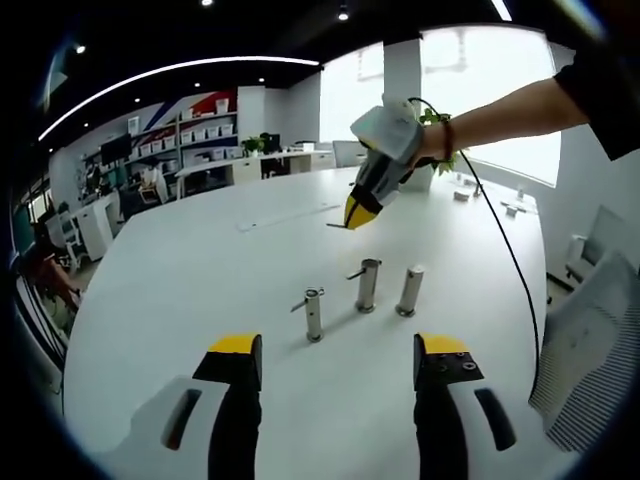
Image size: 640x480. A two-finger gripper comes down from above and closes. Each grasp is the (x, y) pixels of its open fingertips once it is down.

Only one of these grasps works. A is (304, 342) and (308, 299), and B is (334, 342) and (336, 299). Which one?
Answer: A

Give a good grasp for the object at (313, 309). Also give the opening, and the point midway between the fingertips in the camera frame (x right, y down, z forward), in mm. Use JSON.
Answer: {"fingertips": [[286, 340], [328, 303]], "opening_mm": 63, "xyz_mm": [-25, 74, 194]}

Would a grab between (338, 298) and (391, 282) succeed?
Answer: Yes

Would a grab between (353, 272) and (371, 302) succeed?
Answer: Yes

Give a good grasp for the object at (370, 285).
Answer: [[355, 280], [383, 285]]

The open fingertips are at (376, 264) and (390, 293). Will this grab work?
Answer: No

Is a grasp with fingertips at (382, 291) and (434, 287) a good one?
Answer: Yes

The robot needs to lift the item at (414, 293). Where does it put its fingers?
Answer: [[402, 275], [419, 308]]

